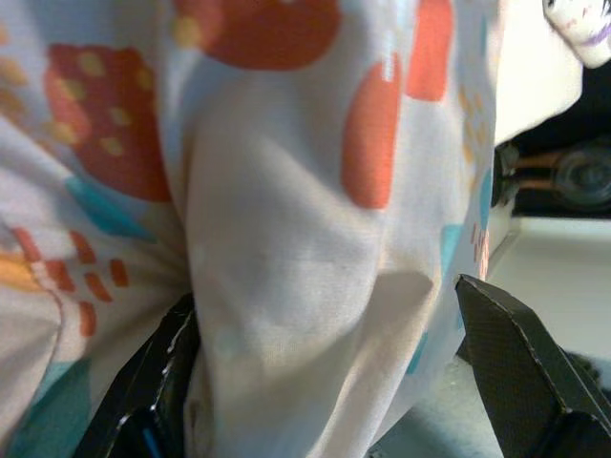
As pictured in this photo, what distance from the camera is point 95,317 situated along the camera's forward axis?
0.09 m

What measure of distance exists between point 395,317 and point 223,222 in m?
0.06

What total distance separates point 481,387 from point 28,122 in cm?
11.2

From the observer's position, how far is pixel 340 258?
0.08m

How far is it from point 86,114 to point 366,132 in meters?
0.05

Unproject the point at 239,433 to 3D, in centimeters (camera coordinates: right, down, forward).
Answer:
(-1.4, 4.3, 8.0)

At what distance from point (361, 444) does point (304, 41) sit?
3.74 inches

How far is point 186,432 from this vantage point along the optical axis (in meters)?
0.08

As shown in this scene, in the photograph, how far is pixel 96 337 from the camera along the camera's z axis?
90 mm

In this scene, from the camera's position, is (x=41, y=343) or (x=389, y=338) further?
(x=389, y=338)

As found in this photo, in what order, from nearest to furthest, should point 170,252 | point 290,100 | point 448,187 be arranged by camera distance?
point 290,100 < point 170,252 < point 448,187

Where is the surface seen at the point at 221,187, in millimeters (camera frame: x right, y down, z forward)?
(-16, -7, 72)

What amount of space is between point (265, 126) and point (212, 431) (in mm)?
63

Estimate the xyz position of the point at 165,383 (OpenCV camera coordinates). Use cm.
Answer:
(-2.7, 3.0, 7.3)

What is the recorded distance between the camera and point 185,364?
0.08 meters

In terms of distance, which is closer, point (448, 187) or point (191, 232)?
point (191, 232)

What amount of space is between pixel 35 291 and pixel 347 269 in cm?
6.5

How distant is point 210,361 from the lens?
8.1 cm

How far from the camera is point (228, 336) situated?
7.9 cm

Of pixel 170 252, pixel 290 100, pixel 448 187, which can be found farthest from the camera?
pixel 448 187

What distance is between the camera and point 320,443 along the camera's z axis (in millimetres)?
86

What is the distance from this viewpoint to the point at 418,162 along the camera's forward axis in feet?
0.34

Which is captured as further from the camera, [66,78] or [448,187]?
[448,187]
